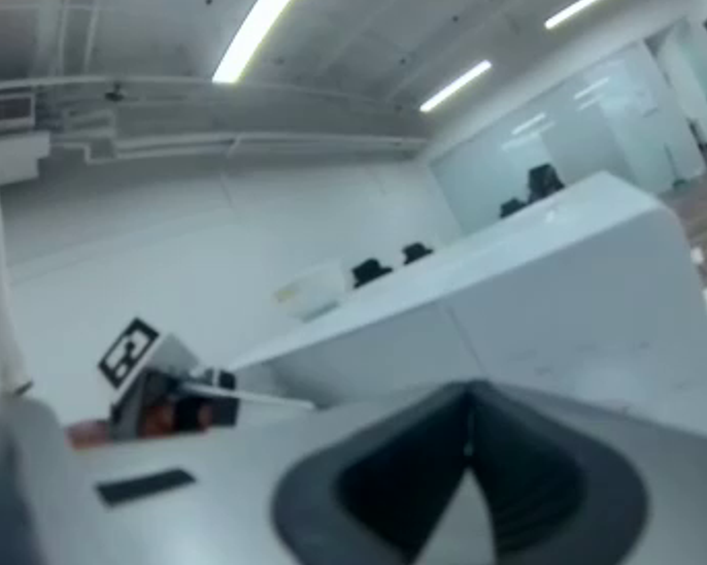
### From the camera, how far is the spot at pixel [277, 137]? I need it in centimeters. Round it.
~340 centimeters.

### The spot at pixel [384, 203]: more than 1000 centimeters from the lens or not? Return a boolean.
False

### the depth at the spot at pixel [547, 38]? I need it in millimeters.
~3324 millimeters.

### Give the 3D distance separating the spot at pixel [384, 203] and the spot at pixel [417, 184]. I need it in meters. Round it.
~1.08 meters.

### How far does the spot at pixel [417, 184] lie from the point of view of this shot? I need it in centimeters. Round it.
~552 centimeters.

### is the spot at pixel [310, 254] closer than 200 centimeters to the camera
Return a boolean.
False

